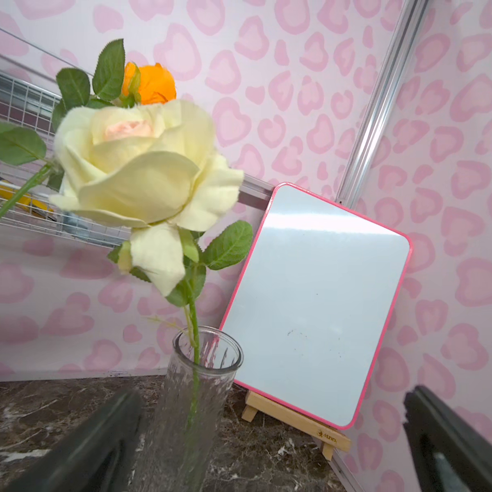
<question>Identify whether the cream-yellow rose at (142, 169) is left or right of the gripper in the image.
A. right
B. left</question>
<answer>B</answer>
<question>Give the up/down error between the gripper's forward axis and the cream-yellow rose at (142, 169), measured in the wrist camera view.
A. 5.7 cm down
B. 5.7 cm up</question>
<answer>B</answer>
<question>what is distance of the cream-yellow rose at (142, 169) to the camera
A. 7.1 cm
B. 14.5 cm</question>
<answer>B</answer>
